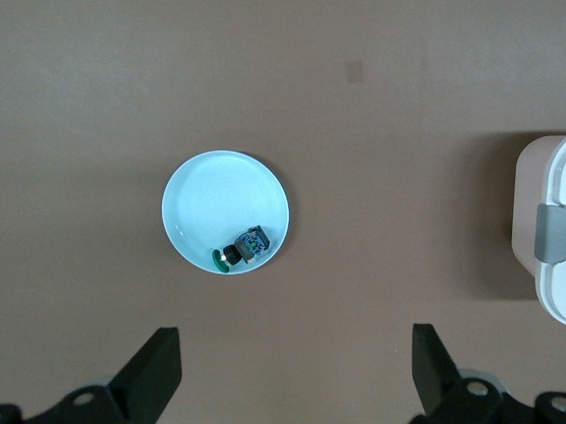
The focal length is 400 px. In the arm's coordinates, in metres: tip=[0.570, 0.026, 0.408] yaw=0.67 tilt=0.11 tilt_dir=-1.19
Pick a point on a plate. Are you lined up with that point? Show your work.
Plate: at (222, 194)
Spot straight below the gripper: (325, 172)
Error right in the picture ≈ -0.151 m
Error up in the picture ≈ -0.030 m
Picture right, in the arm's axes = (cos(yaw), sin(yaw)) = (cos(0.67), sin(0.67)) = (0.784, 0.621)
Picture up, in the arm's axes = (-sin(yaw), cos(yaw)) = (-0.621, 0.784)
Move = error right × picture right + error up × picture up = -0.151 × (0.784, 0.621) + (-0.030) × (-0.621, 0.784) = (-0.100, -0.117) m
Target = tip + move = (0.570, 0.026) + (-0.100, -0.117) = (0.470, -0.091) m
Distance to move = √((-0.100)² + (-0.117)²) = 0.154 m
Lined up (within 0.02 m)? 0.154 ≥ 0.02, so no
